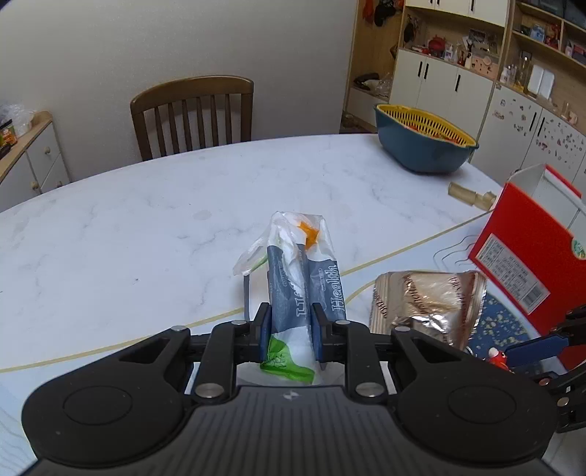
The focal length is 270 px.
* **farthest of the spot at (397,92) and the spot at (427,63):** the spot at (397,92)
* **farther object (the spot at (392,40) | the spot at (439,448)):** the spot at (392,40)
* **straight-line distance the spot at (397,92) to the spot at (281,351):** 9ft
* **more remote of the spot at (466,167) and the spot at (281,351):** the spot at (466,167)
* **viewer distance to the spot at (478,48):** 5ft
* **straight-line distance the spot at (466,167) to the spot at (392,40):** 9ft
